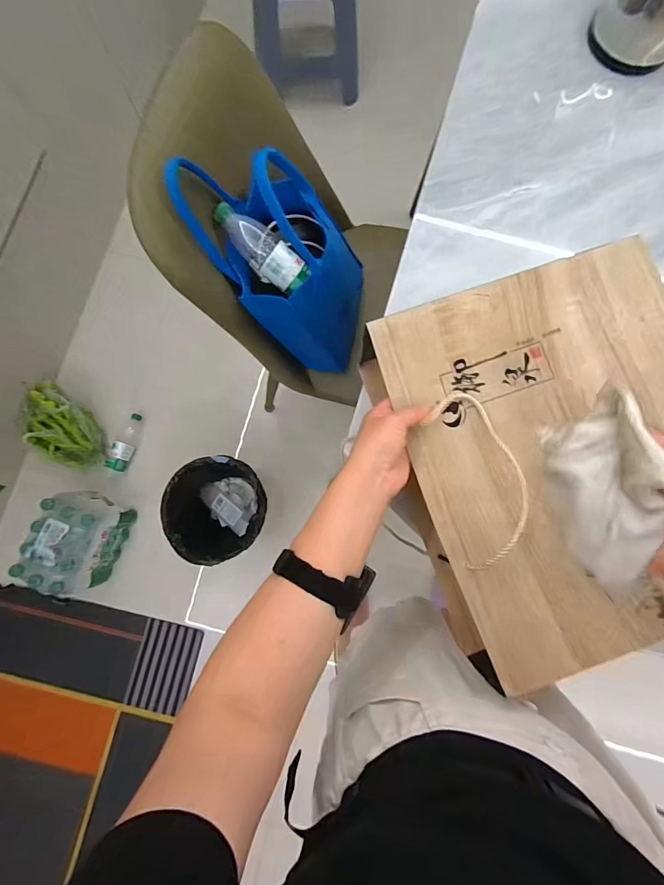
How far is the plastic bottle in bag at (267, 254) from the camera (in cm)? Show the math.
Edges: (217, 205), (299, 287)
Real size ~ 19.3 cm
Apparent size = sqrt((299 - 217)**2 + (287 - 205)**2) = 116 px
Focal length ~ 390 px
Depth = focal length * real size / apparent size = 390 * 19.3 / 116 = 64.9 cm
